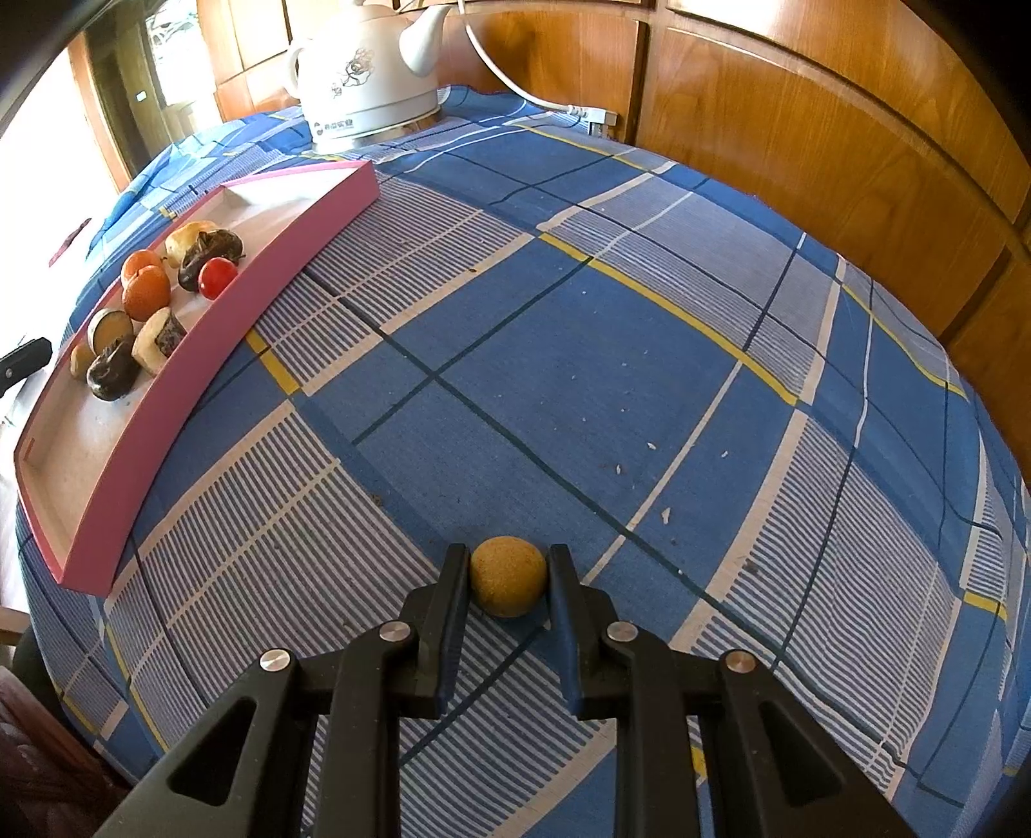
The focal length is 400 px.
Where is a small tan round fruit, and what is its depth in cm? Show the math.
Position in the image: (508, 583)
Edge pixels: (509, 535), (509, 618)
Apparent size = 618 - 535 = 83 px
Actual size ~ 2.4 cm
Distance from the camera = focal length * actual size / apparent size = 400 * 2.4 / 83 = 11.6 cm
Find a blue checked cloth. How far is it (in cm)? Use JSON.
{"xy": [580, 336], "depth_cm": 17.0}
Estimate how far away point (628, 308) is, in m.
0.18
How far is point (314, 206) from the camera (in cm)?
17.4
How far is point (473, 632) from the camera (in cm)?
11.4
